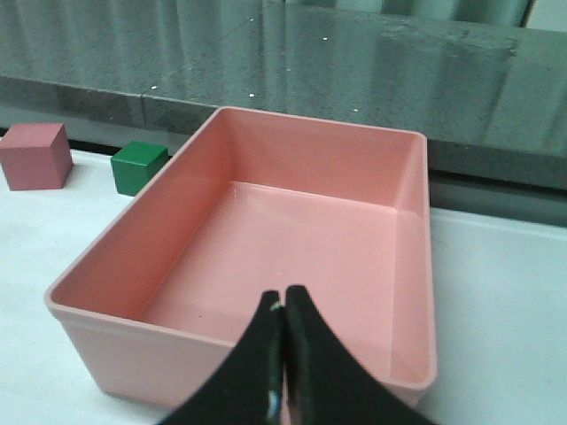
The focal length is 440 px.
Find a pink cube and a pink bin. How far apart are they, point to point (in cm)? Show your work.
Pink cube: at (36, 159), depth ≈ 51.5 cm
Pink bin: at (272, 201), depth ≈ 52.9 cm
Difference across the image ≈ 28.0 cm
Depth difference = 52.9 - 51.5 = 1.4 cm
Total distance = √(difference across the image² + depth difference²) = √(28.0² + 1.4²) = 28.0 cm
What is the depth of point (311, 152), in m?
0.512
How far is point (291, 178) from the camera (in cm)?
53.9
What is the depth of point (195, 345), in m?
0.253
